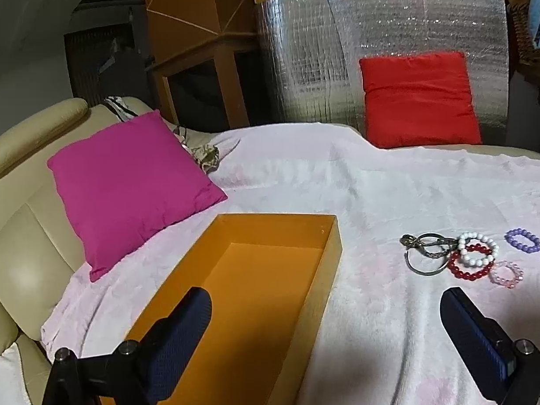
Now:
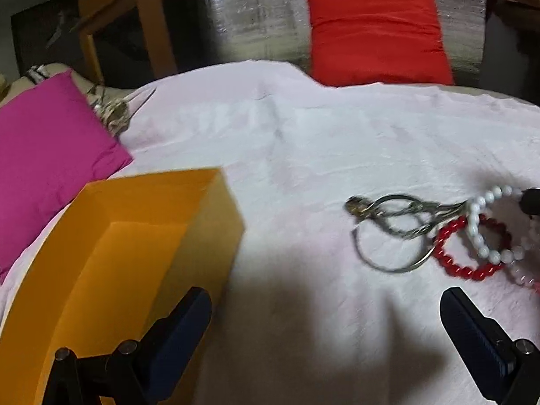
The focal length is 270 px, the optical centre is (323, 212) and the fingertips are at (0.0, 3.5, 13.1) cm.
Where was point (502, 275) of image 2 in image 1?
[486, 278]
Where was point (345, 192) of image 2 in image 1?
[399, 232]
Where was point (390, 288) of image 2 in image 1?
[425, 282]
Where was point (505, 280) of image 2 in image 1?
[488, 281]
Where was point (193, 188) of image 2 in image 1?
[312, 227]
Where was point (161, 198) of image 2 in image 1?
[286, 230]
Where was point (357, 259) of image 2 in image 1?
[407, 268]
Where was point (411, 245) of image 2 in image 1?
[437, 261]
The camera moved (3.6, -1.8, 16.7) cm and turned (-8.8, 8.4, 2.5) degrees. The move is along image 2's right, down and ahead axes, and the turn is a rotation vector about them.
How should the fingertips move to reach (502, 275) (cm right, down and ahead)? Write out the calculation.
Match in image 1: (486, 278)
Lens distortion: too large to triangulate
Estimated depth: about 16.2 cm
Right of the camera: about 13.0 cm
Down from the camera: about 4.6 cm
Offset = (right, down, depth) - fingertips = (13.0, 4.6, 16.2) - (0.0, 3.5, 13.1) = (13.0, 1.1, 3.1) cm
If I closed now, would that point be between the fingertips? no
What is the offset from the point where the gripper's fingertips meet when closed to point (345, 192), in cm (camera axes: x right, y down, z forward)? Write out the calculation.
Match in image 1: (399, 232)
Lens distortion: too large to triangulate
Estimated depth: about 24.9 cm
Right of the camera = (x - centre x) * depth / focal length = (345 - 323) * 24.9 / 270 = 2.0 cm
Down from the camera = (y - centre y) * depth / focal length = (192 - 212) * 24.9 / 270 = -1.8 cm
Offset = (right, down, depth) - fingertips = (2.0, -1.8, 24.9) - (0.0, 3.5, 13.1) = (2.0, -5.3, 11.8) cm
If I closed now, would that point be between the fingertips? no
